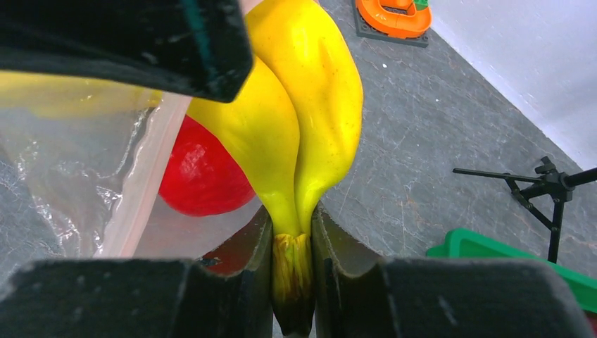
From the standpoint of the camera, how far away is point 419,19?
488mm

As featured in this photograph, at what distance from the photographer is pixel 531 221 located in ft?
1.427

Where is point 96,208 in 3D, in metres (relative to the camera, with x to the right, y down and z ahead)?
(-0.192, 0.037, 0.289)

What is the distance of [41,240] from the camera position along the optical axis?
27.6 centimetres

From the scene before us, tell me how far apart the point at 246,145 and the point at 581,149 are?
2.097 feet

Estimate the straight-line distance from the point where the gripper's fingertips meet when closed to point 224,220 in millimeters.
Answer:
194

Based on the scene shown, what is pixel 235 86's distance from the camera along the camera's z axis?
70 mm

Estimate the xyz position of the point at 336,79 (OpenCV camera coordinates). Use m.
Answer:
(0.014, -0.032, 0.108)

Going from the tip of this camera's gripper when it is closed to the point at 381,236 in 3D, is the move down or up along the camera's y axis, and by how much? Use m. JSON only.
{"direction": "down", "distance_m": 0.063}

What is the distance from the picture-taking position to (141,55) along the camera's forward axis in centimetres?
5.2

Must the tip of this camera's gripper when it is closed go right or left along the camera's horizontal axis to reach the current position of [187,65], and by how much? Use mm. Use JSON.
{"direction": "left", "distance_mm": 19}

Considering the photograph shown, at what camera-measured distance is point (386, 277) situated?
0.033 metres

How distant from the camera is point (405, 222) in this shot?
380 millimetres

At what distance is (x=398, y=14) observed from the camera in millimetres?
480

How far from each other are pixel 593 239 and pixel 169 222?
1.954 feet

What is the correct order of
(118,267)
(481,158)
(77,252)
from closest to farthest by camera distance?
(118,267)
(77,252)
(481,158)

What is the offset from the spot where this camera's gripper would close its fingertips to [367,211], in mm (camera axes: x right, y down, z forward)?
(88, 34, 223)

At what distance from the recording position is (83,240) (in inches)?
11.17

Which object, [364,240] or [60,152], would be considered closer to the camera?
[60,152]

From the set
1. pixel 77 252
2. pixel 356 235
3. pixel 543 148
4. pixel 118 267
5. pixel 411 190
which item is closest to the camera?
pixel 118 267

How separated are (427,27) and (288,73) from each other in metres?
0.477

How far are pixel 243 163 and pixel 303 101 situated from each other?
31mm

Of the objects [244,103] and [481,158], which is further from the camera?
[481,158]

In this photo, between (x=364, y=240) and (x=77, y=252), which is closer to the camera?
(x=77, y=252)

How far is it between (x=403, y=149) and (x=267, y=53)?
0.349 m

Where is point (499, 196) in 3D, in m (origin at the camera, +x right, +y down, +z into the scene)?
(0.292, 0.038, 0.436)

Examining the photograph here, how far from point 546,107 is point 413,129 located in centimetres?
26.8
